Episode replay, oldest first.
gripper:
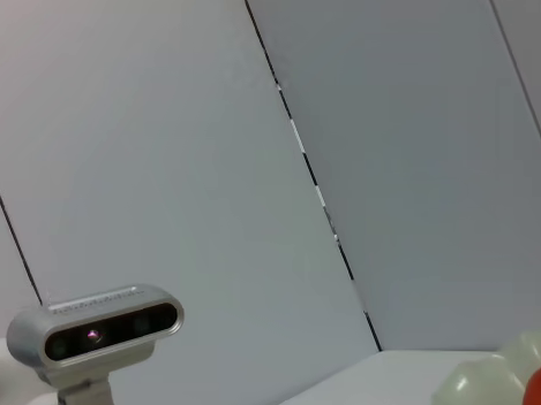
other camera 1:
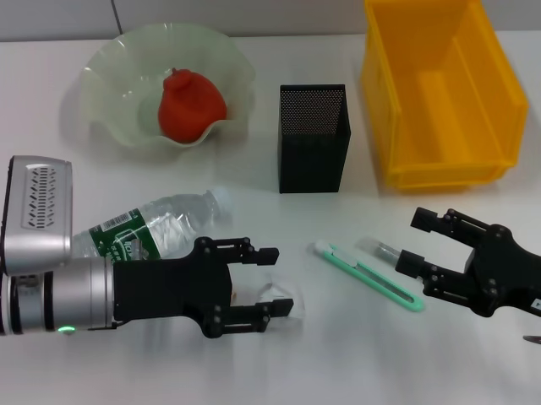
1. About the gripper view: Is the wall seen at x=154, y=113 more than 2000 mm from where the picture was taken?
No
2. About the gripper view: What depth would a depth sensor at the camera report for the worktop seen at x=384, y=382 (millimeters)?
862
